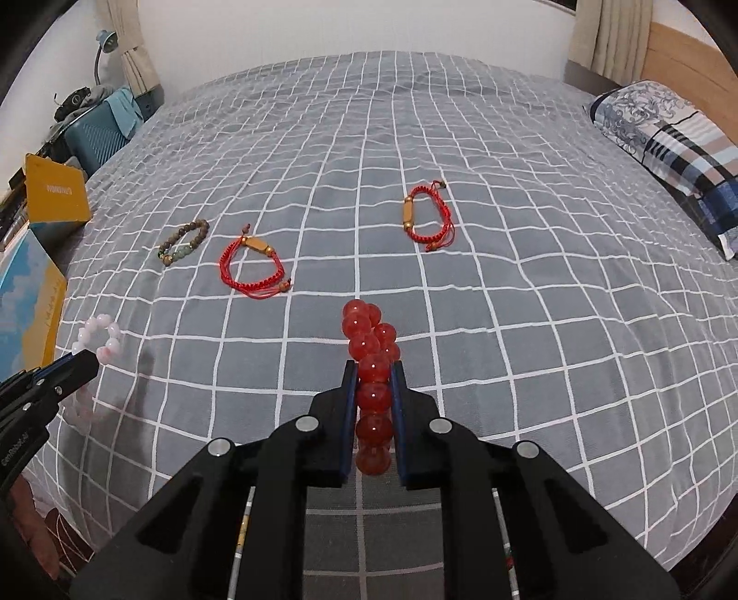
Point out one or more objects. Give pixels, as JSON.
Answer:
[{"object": "teal case", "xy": [99, 134]}, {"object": "pink bracelet", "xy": [99, 339]}, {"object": "red bead bracelet", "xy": [369, 333]}]

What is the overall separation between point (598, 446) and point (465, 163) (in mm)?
357

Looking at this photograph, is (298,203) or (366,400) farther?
(298,203)

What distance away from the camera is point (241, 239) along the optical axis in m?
0.233

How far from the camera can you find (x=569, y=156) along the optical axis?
0.382m

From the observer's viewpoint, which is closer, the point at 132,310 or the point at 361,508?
the point at 361,508

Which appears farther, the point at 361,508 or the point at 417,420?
the point at 361,508

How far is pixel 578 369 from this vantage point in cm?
16.3

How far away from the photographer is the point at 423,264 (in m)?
0.218

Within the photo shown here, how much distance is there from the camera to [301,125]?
46.2 centimetres

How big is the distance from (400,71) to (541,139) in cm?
47.3

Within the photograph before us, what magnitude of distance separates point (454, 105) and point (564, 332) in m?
0.589

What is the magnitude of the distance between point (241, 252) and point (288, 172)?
0.148 metres

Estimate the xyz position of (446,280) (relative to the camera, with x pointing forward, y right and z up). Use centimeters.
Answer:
(20.9, 5.2, 1.5)

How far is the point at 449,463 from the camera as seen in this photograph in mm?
63

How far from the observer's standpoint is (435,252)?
0.226 meters

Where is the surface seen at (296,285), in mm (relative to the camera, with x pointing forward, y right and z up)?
(207, -60, 12)

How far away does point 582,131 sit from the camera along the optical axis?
51.1 centimetres
